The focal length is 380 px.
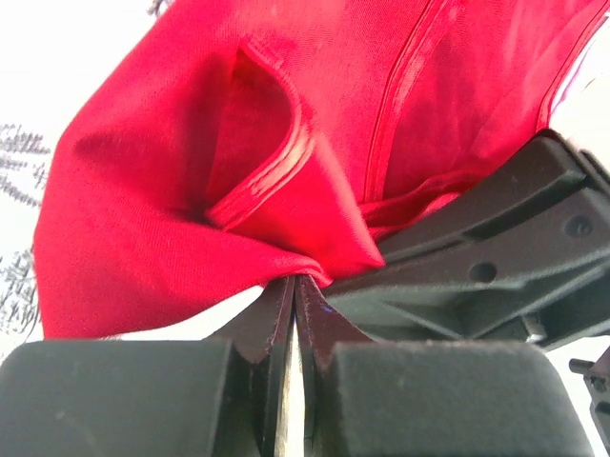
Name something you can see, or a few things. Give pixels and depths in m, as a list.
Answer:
- napkin (134, 229): 0.100 m

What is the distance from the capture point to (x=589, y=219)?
0.401ft

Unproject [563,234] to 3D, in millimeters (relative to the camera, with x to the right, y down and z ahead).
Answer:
(91, 1, 126)

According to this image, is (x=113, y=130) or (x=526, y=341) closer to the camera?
(x=113, y=130)

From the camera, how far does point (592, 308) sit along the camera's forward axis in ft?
0.461

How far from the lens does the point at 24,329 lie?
0.357ft

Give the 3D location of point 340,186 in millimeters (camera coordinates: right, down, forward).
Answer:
(15, -16, 131)

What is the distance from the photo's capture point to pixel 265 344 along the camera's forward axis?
75mm

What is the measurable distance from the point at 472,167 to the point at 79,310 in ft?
0.635

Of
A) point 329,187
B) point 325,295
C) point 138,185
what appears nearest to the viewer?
point 138,185

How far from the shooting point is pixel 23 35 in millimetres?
74

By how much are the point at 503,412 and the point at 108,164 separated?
9.7cm

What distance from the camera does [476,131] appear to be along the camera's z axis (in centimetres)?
19.7

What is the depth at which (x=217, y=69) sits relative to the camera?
0.334 ft

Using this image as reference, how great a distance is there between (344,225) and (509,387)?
4.22 inches

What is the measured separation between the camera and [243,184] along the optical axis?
0.379ft

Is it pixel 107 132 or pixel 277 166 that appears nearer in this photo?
pixel 107 132
